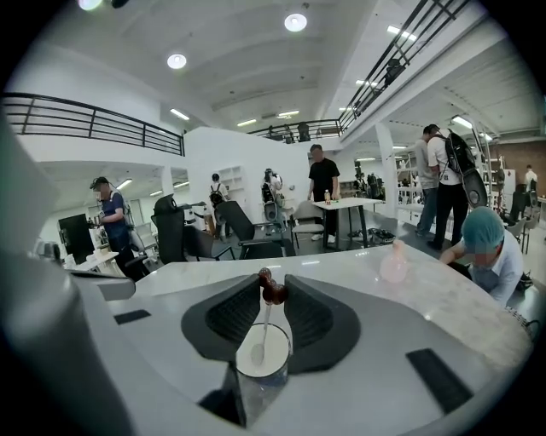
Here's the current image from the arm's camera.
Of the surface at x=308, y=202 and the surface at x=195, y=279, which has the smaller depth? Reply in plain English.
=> Of the surface at x=308, y=202 and the surface at x=195, y=279, nearest the camera position is the surface at x=195, y=279.
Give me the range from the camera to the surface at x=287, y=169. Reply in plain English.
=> The surface at x=287, y=169 is at a depth of 3.30 meters.
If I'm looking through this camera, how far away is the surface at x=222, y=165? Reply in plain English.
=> The estimated depth of the surface at x=222, y=165 from the camera is 3.39 meters.
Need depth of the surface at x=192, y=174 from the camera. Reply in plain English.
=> The z-distance from the camera to the surface at x=192, y=174 is 3.55 meters.
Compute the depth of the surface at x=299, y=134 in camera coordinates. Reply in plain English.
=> In camera coordinates, the surface at x=299, y=134 has a depth of 4.58 meters.
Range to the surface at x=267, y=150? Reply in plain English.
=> The range from the camera to the surface at x=267, y=150 is 3.24 meters.
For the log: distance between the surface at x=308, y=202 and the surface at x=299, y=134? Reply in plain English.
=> The straight-line distance between the surface at x=308, y=202 and the surface at x=299, y=134 is 4.08 meters.
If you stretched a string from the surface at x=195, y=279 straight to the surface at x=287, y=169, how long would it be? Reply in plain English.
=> Taking depth into account, the surface at x=195, y=279 and the surface at x=287, y=169 are 3.31 meters apart.
